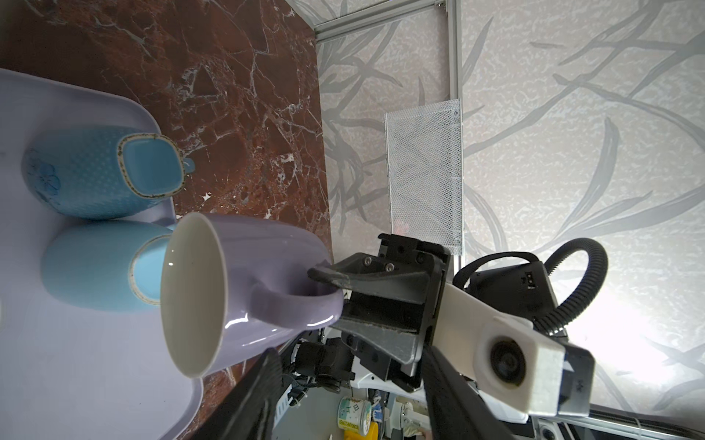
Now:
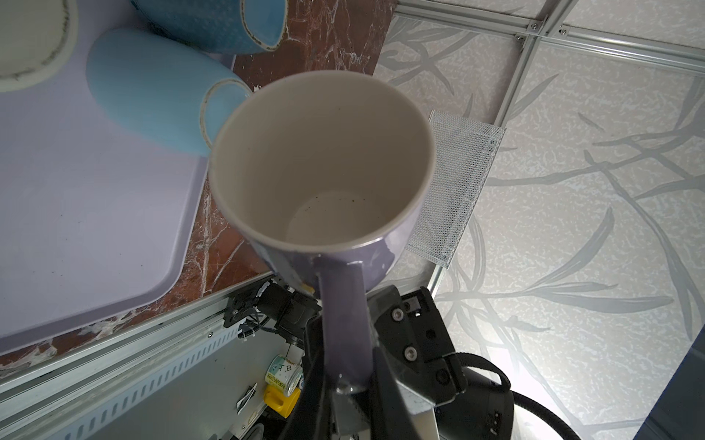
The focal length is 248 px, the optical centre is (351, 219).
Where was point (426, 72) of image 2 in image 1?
[369, 79]
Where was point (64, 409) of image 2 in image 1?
out of view
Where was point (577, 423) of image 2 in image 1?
[675, 352]
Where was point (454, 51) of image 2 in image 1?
[385, 47]
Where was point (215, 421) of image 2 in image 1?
out of view
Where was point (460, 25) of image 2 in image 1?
[380, 21]
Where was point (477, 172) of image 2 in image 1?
[454, 148]
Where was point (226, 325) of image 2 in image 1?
[272, 403]
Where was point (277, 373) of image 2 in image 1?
[347, 417]
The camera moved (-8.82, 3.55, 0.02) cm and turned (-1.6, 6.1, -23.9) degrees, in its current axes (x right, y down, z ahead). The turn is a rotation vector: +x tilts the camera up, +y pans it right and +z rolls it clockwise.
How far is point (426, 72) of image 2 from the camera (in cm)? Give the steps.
Match in image 1: (369, 79)
Lens distortion: small, but non-square pixels can throw off triangulation
Depth by eye ≈ 72.5 cm
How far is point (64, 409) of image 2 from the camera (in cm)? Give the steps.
Match in image 1: out of view, so can't triangulate
Depth by eye ≈ 26.1 cm
